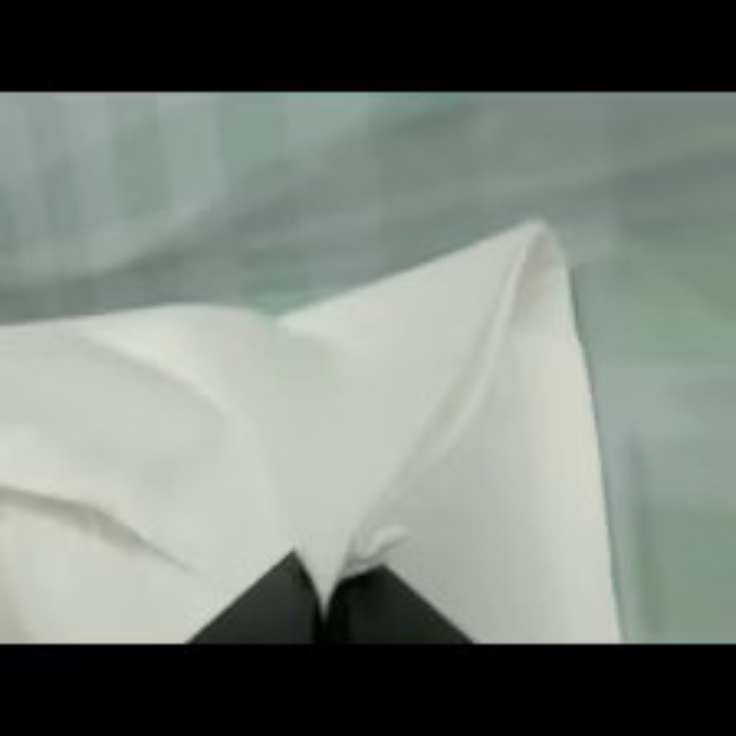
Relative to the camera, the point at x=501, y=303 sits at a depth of twenty-three centimetres.
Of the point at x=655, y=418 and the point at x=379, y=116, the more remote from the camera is the point at x=379, y=116.
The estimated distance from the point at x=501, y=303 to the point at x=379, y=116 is eight centimetres.
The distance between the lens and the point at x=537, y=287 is twenty-two centimetres.
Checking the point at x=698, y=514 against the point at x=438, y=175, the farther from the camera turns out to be the point at x=438, y=175.
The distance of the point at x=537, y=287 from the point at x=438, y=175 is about five centimetres.
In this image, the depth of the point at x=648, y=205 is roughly twenty centimetres.
